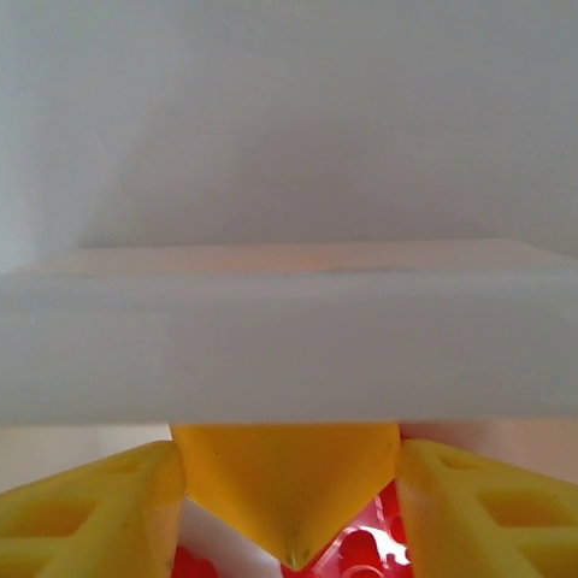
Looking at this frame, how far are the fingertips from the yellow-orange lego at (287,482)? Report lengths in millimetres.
approximately 9 millimetres
